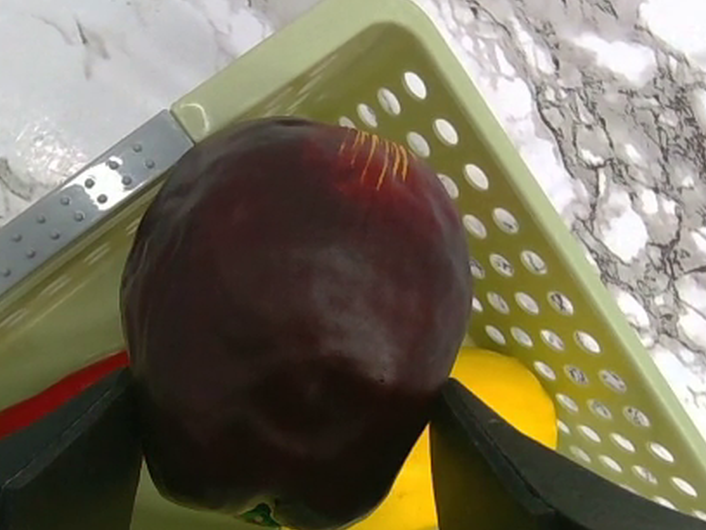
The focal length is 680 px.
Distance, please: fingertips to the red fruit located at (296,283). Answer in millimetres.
44 millimetres in a straight line.
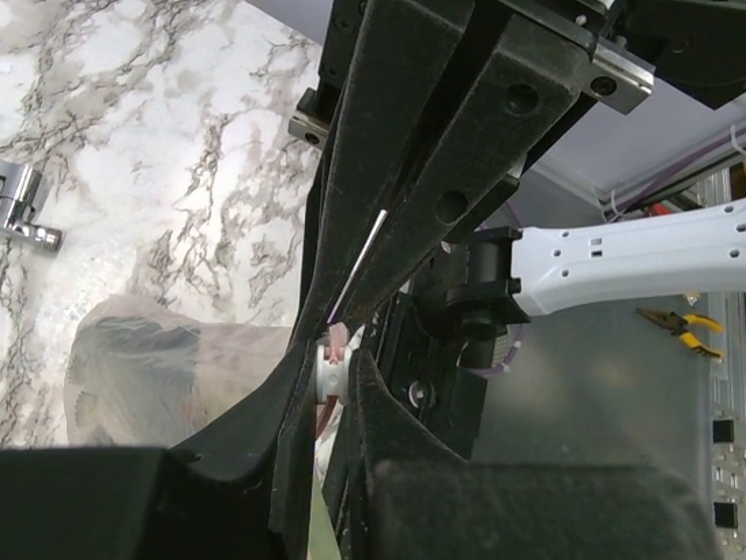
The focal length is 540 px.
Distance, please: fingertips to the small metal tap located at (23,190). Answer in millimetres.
380 millimetres in a straight line.
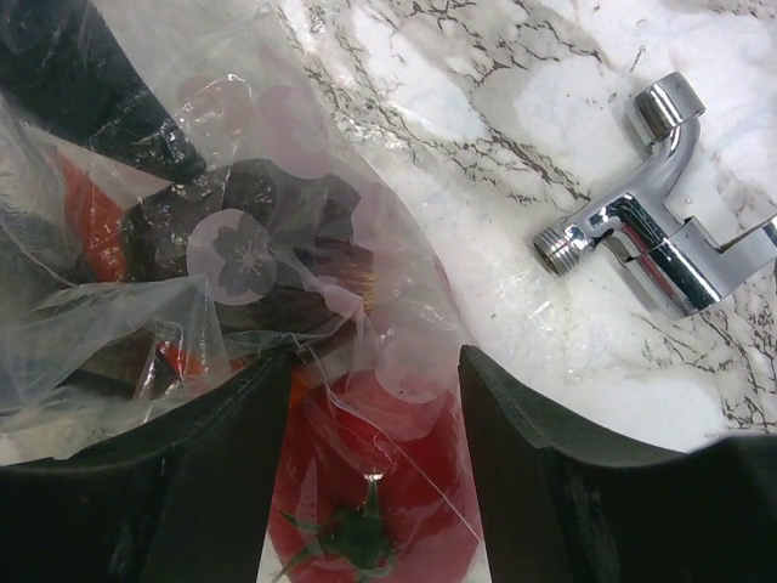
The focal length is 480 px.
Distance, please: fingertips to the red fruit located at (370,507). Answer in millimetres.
44 millimetres in a straight line.
